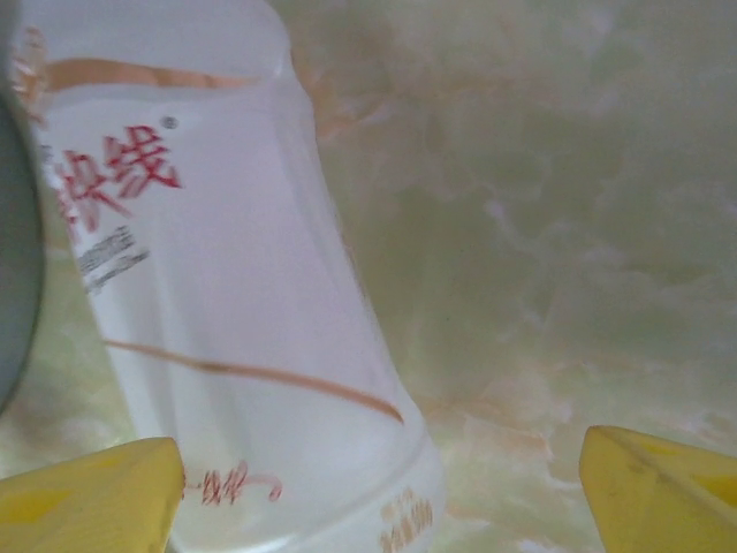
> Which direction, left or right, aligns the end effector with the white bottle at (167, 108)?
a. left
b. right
a
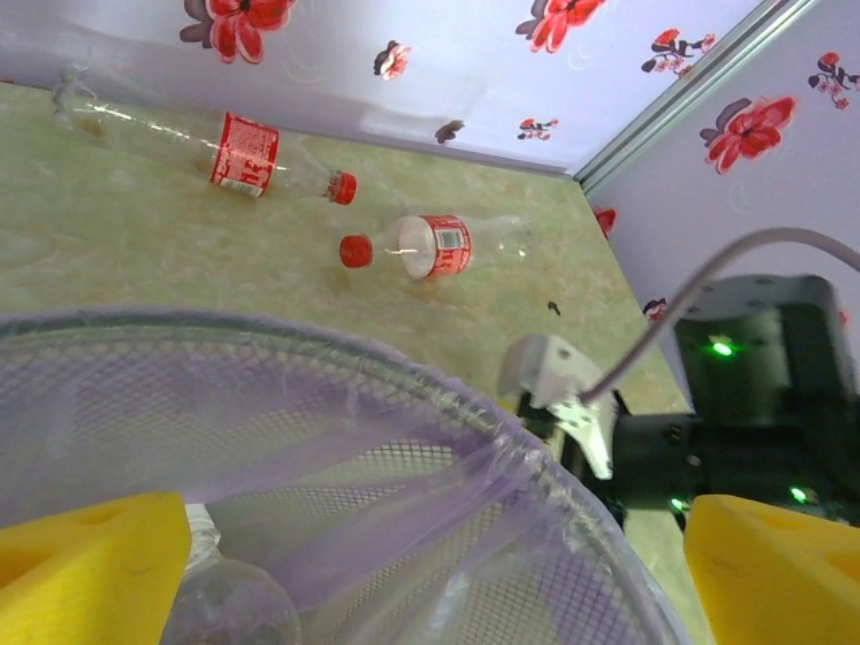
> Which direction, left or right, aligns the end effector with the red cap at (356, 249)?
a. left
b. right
a
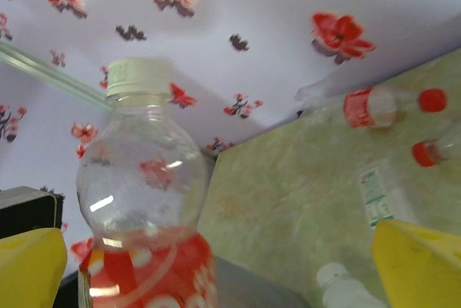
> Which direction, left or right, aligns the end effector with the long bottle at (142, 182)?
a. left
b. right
a
